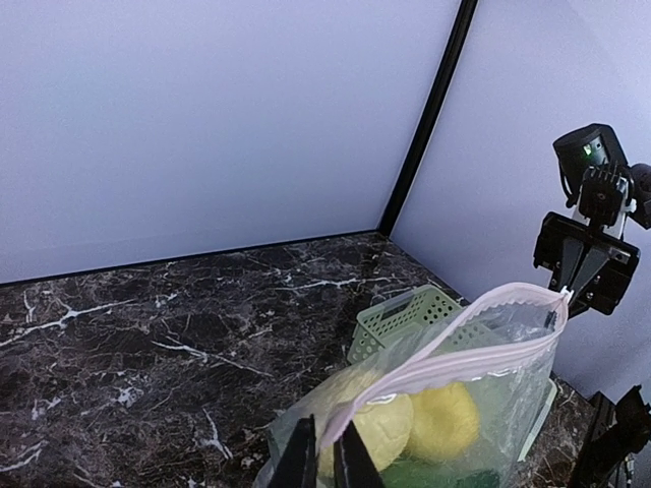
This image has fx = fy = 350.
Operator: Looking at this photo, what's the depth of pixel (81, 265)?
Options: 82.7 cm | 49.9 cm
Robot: 49.9 cm
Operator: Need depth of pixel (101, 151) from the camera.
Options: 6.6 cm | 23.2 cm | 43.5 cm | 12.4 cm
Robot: 43.5 cm
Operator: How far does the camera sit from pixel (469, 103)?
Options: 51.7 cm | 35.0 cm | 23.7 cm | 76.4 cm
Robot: 76.4 cm
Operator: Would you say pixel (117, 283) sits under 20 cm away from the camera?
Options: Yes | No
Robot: No
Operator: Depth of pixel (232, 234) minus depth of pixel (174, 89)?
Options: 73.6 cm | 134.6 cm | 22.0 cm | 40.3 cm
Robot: 22.0 cm
